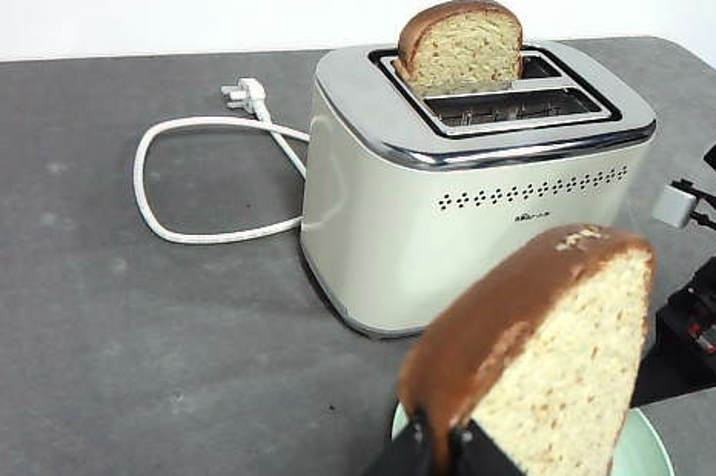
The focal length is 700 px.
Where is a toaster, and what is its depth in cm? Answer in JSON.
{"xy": [424, 188], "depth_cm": 44.0}
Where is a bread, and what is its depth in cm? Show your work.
Pixel: (458, 45)
Edges: (455, 1), (461, 90)
Apparent size = sqrt((461 - 455)^2 + (90 - 1)^2) = 89 px
Actual size ≈ 6.1 cm
Distance = focal length * actual size / apparent size = 700 * 6.1 / 89 = 48.0 cm
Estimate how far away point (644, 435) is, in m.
0.502
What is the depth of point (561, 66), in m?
0.571
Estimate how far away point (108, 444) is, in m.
0.447
